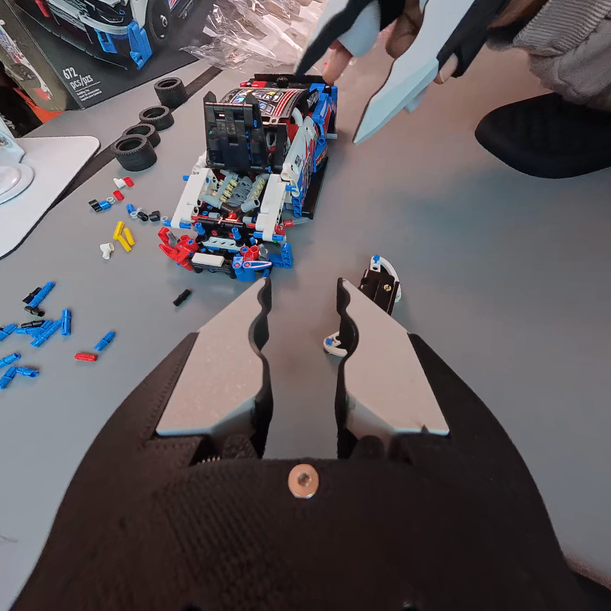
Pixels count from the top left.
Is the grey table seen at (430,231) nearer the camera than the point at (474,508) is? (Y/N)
N.

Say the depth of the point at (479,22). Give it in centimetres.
15.0 centimetres.

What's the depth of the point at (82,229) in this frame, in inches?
10.4 inches.

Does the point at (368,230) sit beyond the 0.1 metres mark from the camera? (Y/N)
Y.

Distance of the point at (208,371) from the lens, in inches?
3.1 inches.

